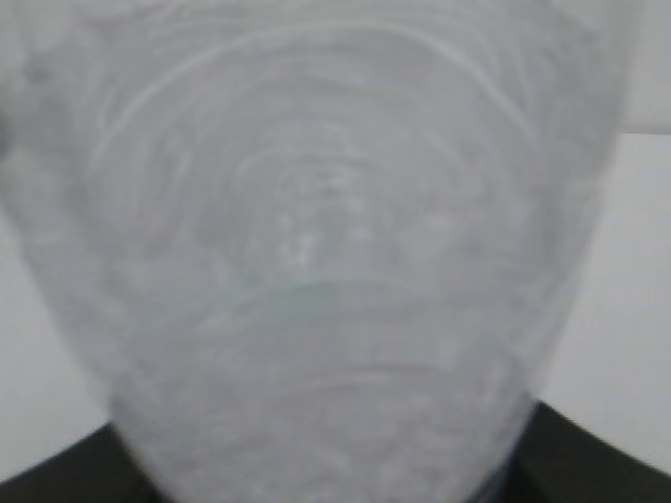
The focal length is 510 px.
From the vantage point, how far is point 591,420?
0.247 m

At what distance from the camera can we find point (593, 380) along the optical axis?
10.37 inches

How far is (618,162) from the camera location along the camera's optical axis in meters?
0.414

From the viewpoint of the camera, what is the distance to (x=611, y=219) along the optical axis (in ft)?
1.183

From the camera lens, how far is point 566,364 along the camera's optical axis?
0.893 feet

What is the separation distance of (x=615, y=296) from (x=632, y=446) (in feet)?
0.320

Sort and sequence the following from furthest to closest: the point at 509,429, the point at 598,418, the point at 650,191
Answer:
the point at 650,191 → the point at 598,418 → the point at 509,429

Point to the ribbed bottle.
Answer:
[315, 263]

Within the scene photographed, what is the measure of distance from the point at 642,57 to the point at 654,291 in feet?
0.678

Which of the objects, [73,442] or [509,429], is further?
[73,442]

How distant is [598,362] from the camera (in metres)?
0.272

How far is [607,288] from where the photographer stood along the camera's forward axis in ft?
1.023

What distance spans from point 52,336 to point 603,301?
0.324m

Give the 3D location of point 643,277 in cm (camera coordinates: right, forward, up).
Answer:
(18.6, 31.7, -2.7)

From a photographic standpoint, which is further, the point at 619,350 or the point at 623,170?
the point at 623,170

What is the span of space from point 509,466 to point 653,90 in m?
0.453

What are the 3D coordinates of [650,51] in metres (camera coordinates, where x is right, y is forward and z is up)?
(0.243, 0.404, 0.141)

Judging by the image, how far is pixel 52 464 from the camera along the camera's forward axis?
0.067 meters
